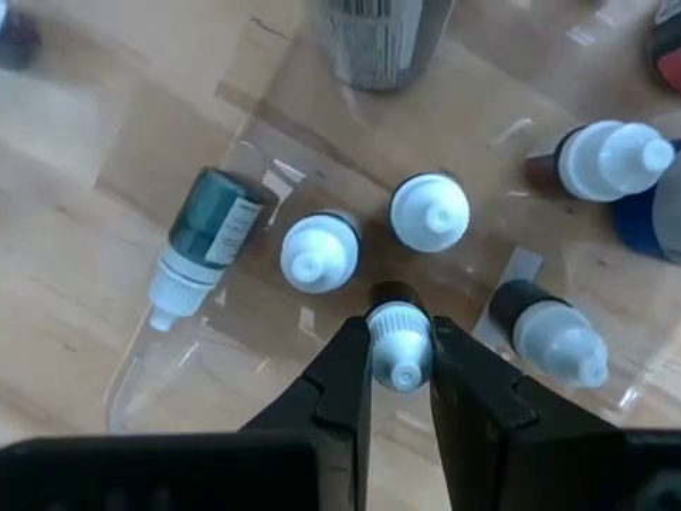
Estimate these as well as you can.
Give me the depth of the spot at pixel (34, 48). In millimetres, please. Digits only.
143
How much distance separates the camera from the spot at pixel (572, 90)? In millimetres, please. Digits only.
133
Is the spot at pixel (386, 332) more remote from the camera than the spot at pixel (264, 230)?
no
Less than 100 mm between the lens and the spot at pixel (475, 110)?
no
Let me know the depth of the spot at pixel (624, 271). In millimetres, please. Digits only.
139
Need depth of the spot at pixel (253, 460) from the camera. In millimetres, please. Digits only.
35
